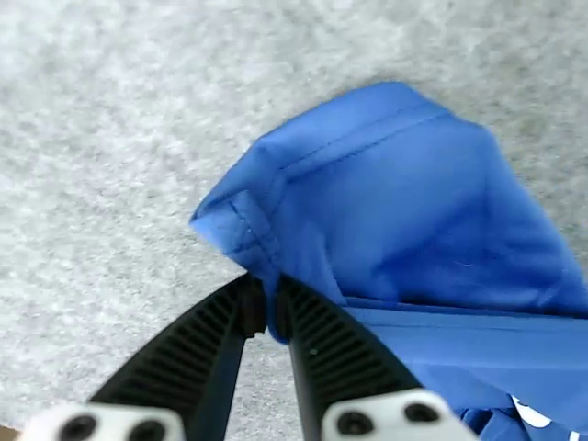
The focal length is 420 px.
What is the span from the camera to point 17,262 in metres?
0.181

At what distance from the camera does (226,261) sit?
0.184m

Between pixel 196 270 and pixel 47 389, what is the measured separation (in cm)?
12.1

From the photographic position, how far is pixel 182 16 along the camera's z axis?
0.133 meters

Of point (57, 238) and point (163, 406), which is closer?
point (163, 406)

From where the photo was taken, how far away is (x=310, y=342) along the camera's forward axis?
3.94 inches

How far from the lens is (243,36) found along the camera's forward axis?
0.137 meters

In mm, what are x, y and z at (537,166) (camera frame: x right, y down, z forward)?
(101, -20, 167)

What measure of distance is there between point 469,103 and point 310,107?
5.8 cm

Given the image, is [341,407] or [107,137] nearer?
[341,407]

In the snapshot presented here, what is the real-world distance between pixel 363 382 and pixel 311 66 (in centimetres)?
10.2

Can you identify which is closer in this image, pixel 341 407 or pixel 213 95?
pixel 341 407

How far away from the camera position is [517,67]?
0.478ft

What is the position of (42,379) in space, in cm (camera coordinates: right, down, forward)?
(-12.8, 8.7, 22.4)

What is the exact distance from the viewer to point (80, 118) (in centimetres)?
14.9

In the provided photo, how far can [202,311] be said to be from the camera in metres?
0.111

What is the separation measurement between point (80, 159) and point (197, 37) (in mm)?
64

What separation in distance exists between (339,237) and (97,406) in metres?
0.095

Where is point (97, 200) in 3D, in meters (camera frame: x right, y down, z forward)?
(-0.074, -0.006, 0.167)

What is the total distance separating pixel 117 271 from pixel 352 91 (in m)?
0.127

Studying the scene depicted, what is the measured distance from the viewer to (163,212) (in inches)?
6.76
